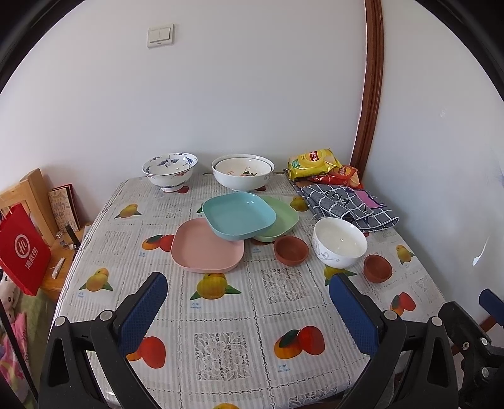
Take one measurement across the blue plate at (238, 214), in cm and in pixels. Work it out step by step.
Physical span: about 14.3 cm
Opposite edges: (208, 223), (272, 208)
Apparent span = sqrt((272 - 208)^2 + (223 - 208)^2) = 66 px
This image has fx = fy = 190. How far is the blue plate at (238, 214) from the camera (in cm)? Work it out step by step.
Distance = focal length * physical span / apparent span = 190 * 14.3 / 66 = 41.2 cm
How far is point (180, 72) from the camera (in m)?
0.479
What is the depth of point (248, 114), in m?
0.614
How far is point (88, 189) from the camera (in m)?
0.629
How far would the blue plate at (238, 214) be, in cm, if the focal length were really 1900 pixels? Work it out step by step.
Distance = focal length * physical span / apparent span = 1900 * 14.3 / 66 = 411.7 cm
